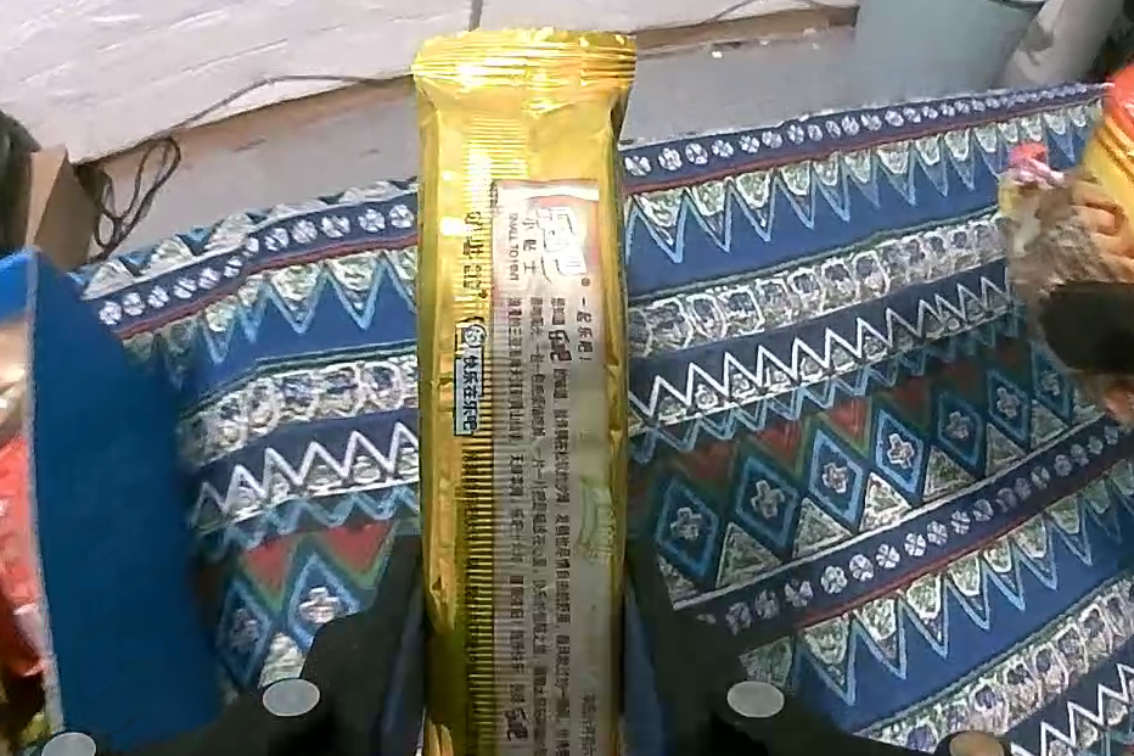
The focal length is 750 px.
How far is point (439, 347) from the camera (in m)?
0.11
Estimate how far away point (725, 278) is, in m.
0.33
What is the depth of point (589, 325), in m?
0.11
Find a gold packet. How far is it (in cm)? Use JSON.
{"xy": [522, 519], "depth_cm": 10.4}
